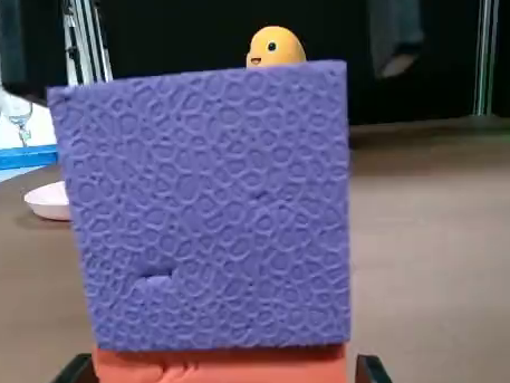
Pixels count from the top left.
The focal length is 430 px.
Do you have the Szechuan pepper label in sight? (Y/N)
N.

